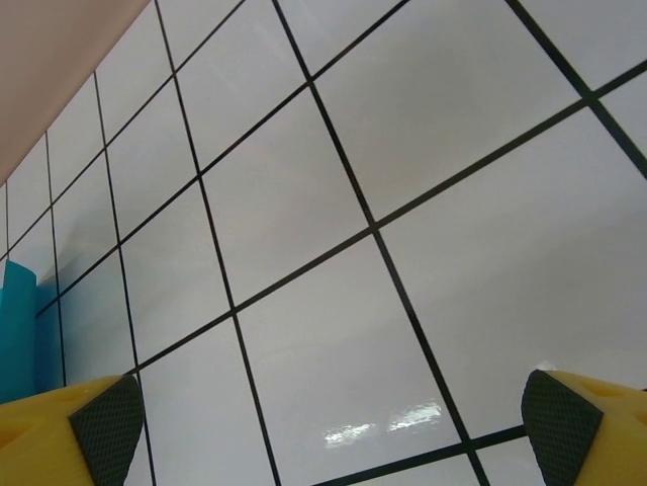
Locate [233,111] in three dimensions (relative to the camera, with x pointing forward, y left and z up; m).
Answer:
(0.264, 0.060, 0.090)

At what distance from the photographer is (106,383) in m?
0.083

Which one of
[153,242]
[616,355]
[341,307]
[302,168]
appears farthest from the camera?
[153,242]

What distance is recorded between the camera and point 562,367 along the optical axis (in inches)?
5.56

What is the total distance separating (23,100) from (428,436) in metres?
0.520

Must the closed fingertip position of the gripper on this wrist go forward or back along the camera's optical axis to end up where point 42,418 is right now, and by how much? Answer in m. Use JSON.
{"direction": "back", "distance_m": 0.023}

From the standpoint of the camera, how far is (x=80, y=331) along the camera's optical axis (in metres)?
0.326

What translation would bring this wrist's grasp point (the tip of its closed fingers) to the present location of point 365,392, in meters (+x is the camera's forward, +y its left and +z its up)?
(0.088, -0.017, -0.031)

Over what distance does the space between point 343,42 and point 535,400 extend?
0.203 m

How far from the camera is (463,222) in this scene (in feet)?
0.555

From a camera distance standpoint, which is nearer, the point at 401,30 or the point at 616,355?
the point at 616,355

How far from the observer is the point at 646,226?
13.5 centimetres

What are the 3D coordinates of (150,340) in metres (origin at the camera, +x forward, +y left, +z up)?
(0.273, 0.119, -0.064)

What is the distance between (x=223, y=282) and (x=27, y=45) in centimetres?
35.2

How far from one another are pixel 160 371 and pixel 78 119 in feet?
0.919

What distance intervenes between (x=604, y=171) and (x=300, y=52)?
0.572 ft

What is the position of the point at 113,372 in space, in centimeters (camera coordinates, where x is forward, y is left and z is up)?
(29.1, 15.4, -9.1)

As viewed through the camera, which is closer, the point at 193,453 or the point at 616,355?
the point at 616,355

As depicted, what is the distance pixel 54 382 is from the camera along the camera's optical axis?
1.104 feet

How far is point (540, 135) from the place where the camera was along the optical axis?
15.8 cm

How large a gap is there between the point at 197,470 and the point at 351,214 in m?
0.172

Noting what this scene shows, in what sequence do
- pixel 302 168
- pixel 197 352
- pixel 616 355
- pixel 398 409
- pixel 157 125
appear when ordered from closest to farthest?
pixel 616 355 < pixel 398 409 < pixel 302 168 < pixel 197 352 < pixel 157 125

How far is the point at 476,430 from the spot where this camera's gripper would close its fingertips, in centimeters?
9.1

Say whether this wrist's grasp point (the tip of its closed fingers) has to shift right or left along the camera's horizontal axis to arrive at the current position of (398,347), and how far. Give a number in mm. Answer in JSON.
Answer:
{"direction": "right", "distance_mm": 31}

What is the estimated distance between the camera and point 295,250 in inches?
8.51

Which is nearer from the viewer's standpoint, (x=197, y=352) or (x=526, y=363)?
(x=526, y=363)

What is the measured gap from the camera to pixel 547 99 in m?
0.158
